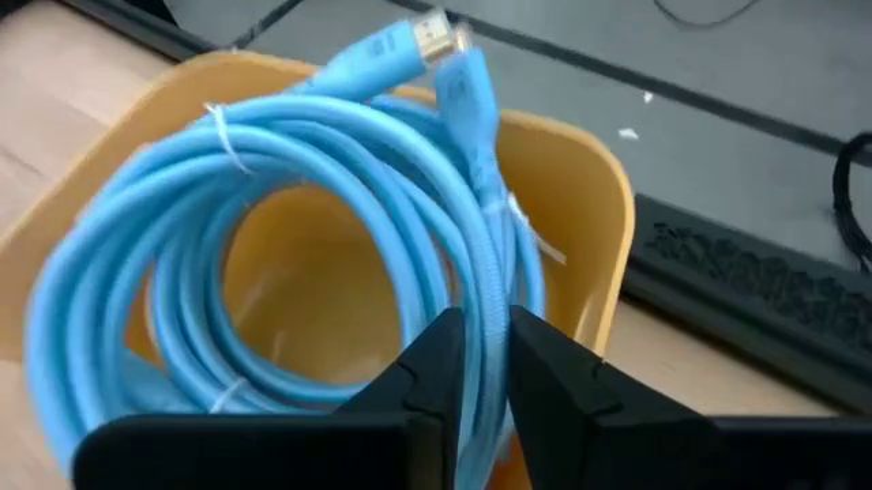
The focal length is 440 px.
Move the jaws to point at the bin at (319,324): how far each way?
6.5 cm to the left, then 4.9 cm down

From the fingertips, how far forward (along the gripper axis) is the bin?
8.2 cm

